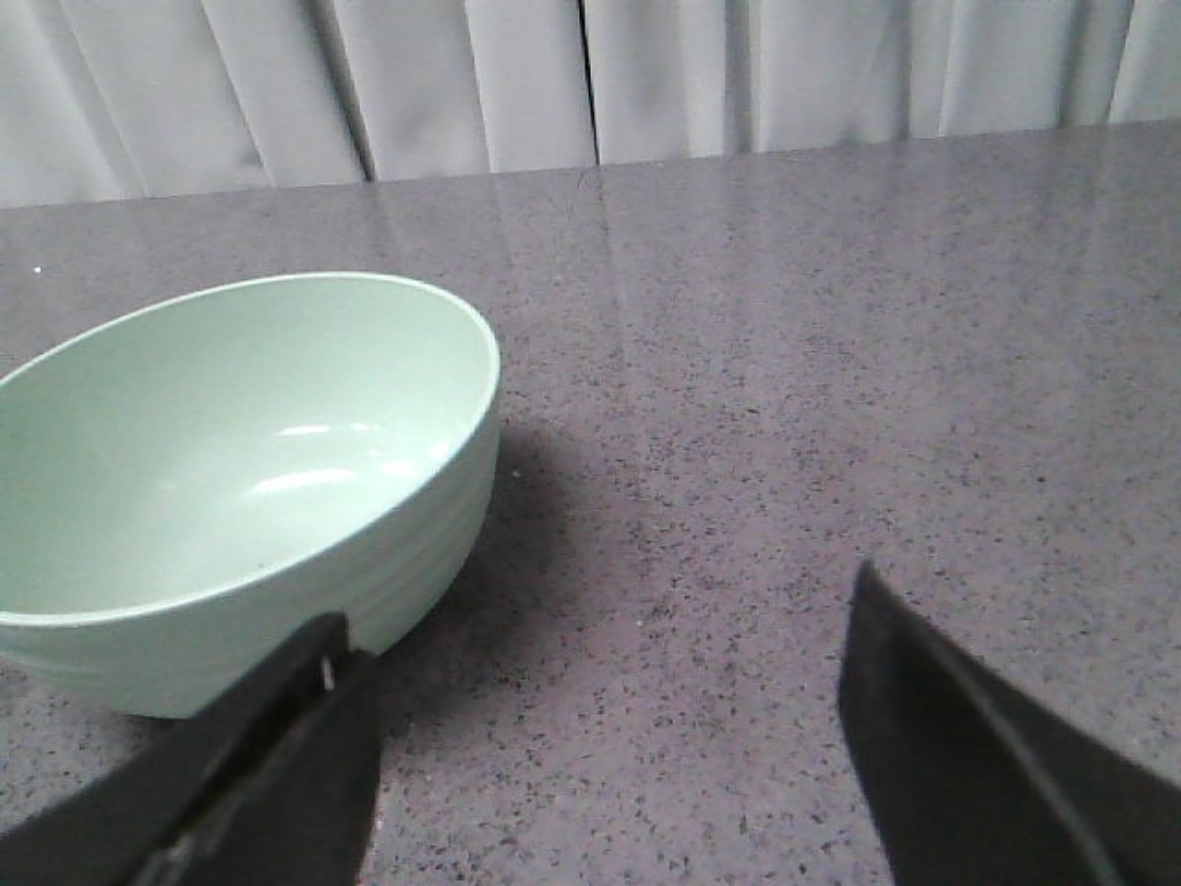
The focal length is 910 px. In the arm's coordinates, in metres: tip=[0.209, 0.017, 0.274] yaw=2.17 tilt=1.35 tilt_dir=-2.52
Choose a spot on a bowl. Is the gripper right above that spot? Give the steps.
Bowl: at (251, 456)
Where the gripper would land: below the picture
Error right in the picture ≈ -0.169 m
Error up in the picture ≈ 0.250 m
Picture right, in the arm's axes = (cos(yaw), sin(yaw)) = (cos(2.17), sin(2.17)) = (-0.564, 0.826)
Picture up, in the arm's axes = (-sin(yaw), cos(yaw)) = (-0.826, -0.564)
Move = error right × picture right + error up × picture up = -0.169 × (-0.564, 0.826) + 0.250 × (-0.826, -0.564) = (-0.111, -0.281) m
New position = tip + move = (0.209, 0.017) + (-0.111, -0.281) = (0.098, -0.264) m
Length of the move = √((-0.111)² + (-0.281)²) = 0.302 m
Lined up (within 0.02 m)? 0.302 ≥ 0.02, so no
